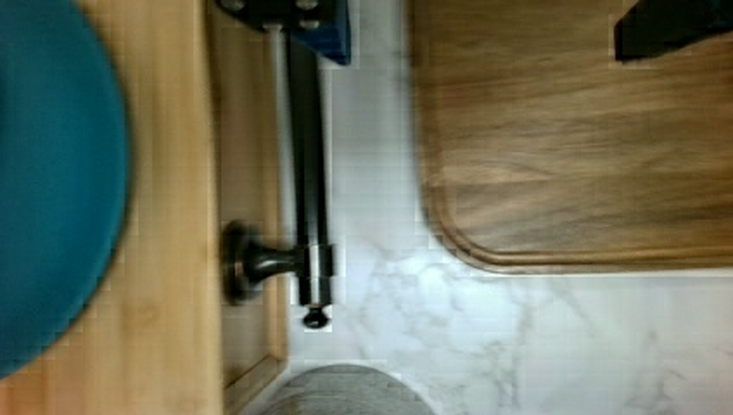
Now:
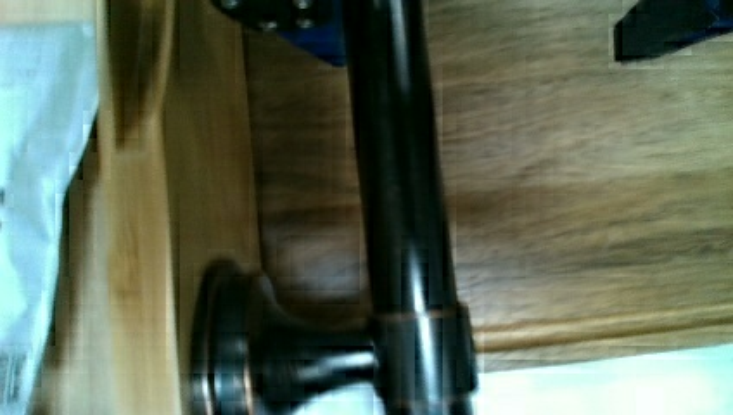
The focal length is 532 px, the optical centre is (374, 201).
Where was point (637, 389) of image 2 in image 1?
[704, 290]
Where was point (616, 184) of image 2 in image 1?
[700, 173]
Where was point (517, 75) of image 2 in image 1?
[645, 108]
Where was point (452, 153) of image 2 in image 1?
[603, 152]
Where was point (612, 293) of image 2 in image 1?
[693, 234]
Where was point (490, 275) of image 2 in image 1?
[622, 221]
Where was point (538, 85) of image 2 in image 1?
[657, 115]
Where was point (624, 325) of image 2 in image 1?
[699, 252]
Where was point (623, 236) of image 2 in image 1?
[702, 202]
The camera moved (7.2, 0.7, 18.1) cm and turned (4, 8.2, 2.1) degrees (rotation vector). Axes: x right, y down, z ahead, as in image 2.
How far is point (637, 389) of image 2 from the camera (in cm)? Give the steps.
Match in image 1: (704, 290)
Lens distortion: small
With the camera's turn undone = (704, 290) rotated by (-4, -8.2, -2.1) degrees = (613, 311)
Parallax in y = 311 - 389 = -78 px
Pixels from centre = 311 - 201 = 110 px
Depth = (focal length * move down - pixels from centre * move ahead) / parallax = (532 * 0.7 - 110 * 18.1) / (-78) = (372.4 - 1991) / (-78) = -1618.6 / (-78) = 20.8 cm
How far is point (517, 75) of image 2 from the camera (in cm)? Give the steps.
Match in image 1: (645, 108)
Lens distortion: small
With the camera's turn undone = (645, 108) rotated by (-4, -8.2, -2.1) degrees = (550, 142)
Parallax in y = 142 - 75 = 67 px
Pixels from centre = 142 - 201 = -59 px
Depth = (focal length * move down - pixels from centre * move ahead) / parallax = (532 * 0.7 - (-59) * 18.1) / 67 = (372.4 - (-1067.9)) / 67 = 1440.3 / 67 = 21.5 cm
